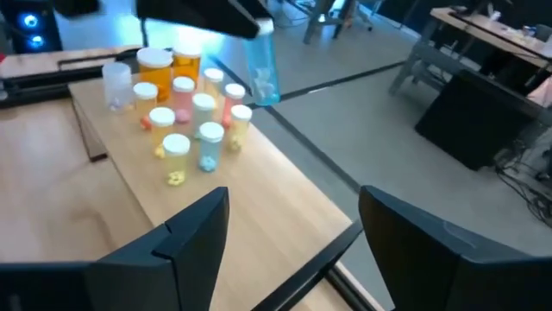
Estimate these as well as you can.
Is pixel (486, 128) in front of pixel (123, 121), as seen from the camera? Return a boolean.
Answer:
False
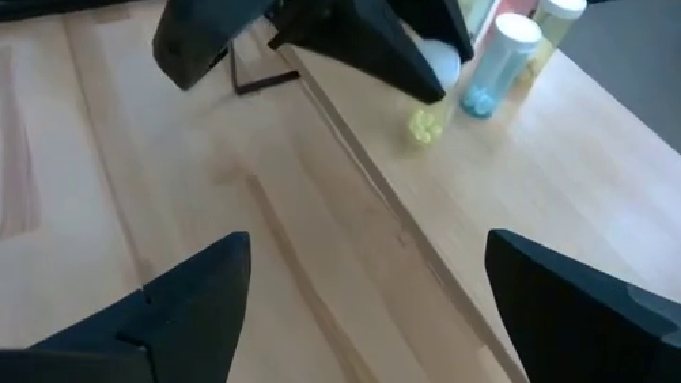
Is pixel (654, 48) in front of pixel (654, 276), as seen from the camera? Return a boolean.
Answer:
False
